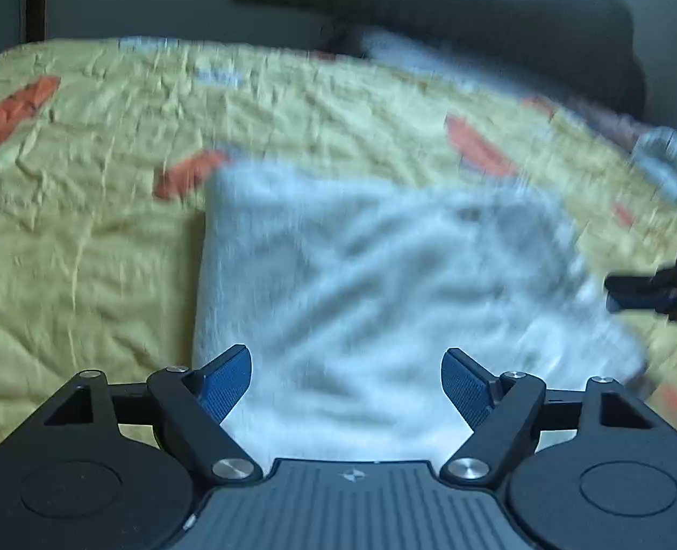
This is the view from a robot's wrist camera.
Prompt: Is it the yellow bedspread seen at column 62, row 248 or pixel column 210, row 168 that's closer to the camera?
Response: the yellow bedspread seen at column 62, row 248

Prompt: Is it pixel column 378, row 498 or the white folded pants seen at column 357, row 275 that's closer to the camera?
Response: pixel column 378, row 498

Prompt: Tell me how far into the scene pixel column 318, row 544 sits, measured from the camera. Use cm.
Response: approximately 4.7 centimetres

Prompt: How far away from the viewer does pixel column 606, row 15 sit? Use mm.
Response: approximately 1209 millimetres

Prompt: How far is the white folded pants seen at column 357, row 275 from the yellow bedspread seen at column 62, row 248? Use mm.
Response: approximately 189 millimetres

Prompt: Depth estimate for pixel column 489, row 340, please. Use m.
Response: approximately 0.221 metres

